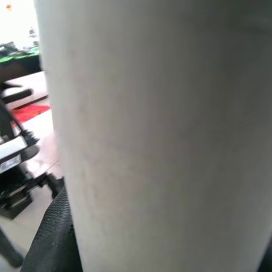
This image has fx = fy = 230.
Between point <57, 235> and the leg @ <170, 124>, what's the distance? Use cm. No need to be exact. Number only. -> 5
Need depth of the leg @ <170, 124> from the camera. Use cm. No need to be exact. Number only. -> 5
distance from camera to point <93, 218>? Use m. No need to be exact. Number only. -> 0.06
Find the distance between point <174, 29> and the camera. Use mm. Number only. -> 43
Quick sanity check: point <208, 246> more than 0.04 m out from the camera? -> Yes
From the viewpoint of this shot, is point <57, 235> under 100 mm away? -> Yes
